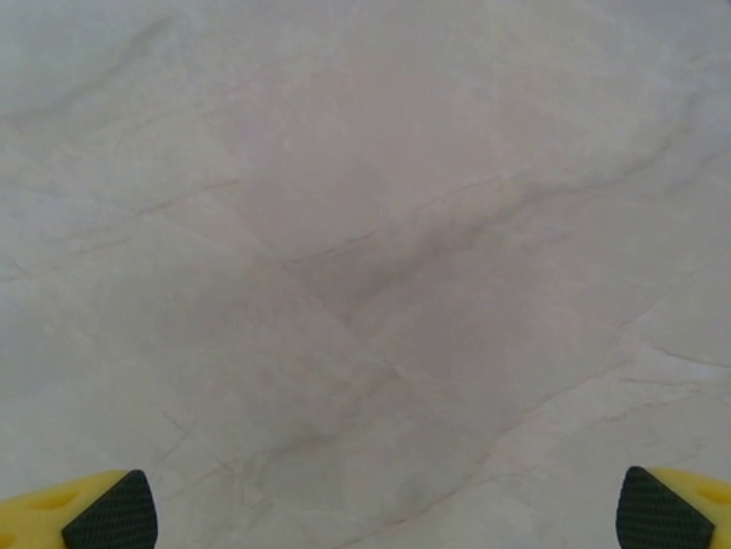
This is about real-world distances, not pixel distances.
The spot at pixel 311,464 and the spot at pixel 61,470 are 7 cm apart.
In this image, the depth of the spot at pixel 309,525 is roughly 16 cm.
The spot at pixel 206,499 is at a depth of 16 cm.
